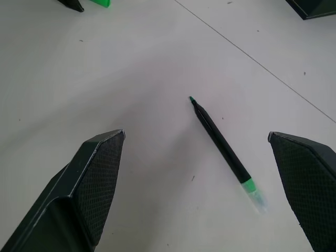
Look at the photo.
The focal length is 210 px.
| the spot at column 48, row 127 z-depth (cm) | 15.4 |
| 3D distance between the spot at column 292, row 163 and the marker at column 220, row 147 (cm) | 10.1 |
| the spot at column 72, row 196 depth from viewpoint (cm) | 5.6 |
